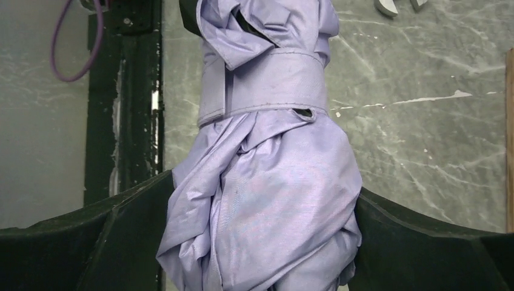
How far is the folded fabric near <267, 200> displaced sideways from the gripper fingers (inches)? right: 0.3
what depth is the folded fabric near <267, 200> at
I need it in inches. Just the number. 3.8
